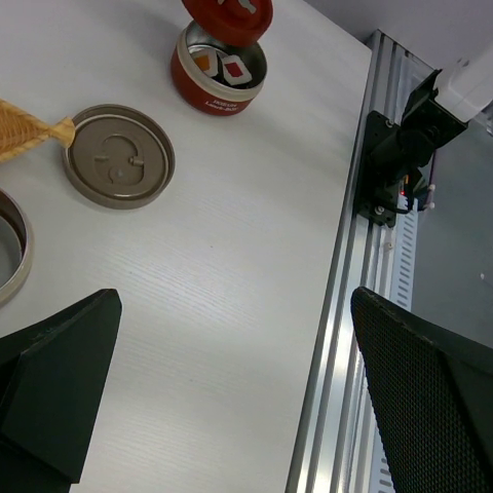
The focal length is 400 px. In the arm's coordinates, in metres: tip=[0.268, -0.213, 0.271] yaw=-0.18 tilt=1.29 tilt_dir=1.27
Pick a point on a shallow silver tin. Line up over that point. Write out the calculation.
Shallow silver tin: at (13, 221)
Spot straight below the gripper: (125, 366)
Gap right in the picture ≈ -0.112 m
Gap up in the picture ≈ 0.114 m
Picture right, in the arm's axes = (cos(yaw), sin(yaw)) = (cos(-0.18), sin(-0.18)) = (0.984, -0.179)
Picture up, in the arm's axes = (-sin(yaw), cos(yaw)) = (0.179, 0.984)
Move = gap right · picture right + gap up · picture up = -0.112 · (0.984, -0.179) + 0.114 · (0.179, 0.984) = (-0.090, 0.132) m
Target = tip + move = (0.268, -0.213) + (-0.090, 0.132) = (0.178, -0.081) m
Length of the move = √((-0.090)² + 0.132²) = 0.160 m
Lined up already (within 0.02 m)? 0.160 ≥ 0.02, so no
